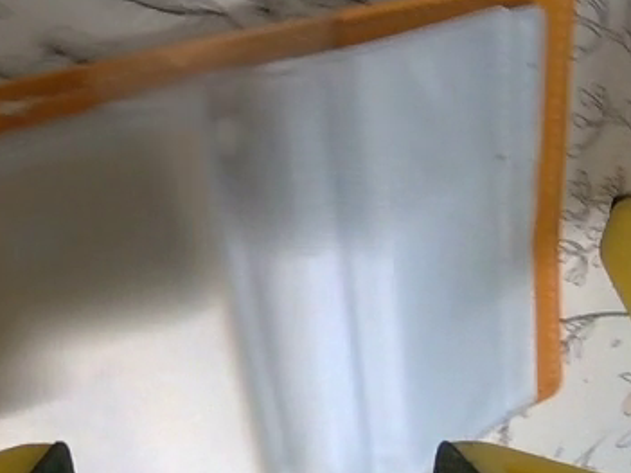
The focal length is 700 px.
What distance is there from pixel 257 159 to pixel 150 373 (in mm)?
40

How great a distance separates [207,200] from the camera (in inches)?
4.50

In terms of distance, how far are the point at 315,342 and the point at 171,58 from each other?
0.057 meters

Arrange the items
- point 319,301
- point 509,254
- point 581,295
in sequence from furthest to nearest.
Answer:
point 581,295, point 509,254, point 319,301

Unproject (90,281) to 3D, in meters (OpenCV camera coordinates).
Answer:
(-0.036, 0.007, 0.108)

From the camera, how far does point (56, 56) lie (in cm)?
10.2

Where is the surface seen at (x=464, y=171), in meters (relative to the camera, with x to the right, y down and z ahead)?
(0.029, -0.013, 0.143)

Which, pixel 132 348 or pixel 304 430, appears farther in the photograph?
pixel 304 430

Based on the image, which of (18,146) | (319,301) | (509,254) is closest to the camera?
(18,146)

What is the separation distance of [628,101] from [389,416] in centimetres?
9.8

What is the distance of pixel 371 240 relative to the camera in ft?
0.435

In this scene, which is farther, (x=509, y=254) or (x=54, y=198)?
(x=509, y=254)

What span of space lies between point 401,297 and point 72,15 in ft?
0.264

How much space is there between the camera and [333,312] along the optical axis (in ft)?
0.432

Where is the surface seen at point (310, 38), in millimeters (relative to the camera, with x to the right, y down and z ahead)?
(-1, -35, 124)

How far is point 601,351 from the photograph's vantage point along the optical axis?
20.1cm

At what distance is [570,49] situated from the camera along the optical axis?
0.161 m

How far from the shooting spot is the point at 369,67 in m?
0.125

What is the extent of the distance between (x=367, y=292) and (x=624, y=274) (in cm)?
6.2

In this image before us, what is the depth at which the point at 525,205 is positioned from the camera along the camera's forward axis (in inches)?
6.25

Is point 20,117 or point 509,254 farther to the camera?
point 509,254

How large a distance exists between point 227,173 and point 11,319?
41mm

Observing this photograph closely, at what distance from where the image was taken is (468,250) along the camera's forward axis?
0.150 metres
